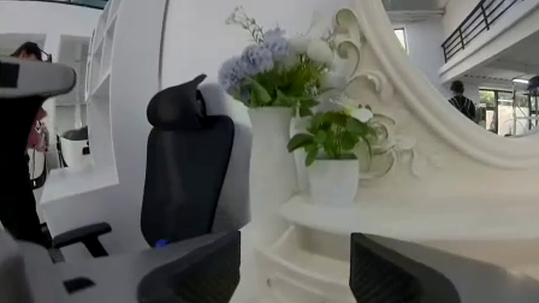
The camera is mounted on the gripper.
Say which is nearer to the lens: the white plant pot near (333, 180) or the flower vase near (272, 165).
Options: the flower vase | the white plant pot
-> the white plant pot
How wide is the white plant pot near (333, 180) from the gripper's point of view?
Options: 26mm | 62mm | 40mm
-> 62mm
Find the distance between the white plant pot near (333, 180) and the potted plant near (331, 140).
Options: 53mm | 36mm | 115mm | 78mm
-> 53mm
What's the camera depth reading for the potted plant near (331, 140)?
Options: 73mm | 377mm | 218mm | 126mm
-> 218mm
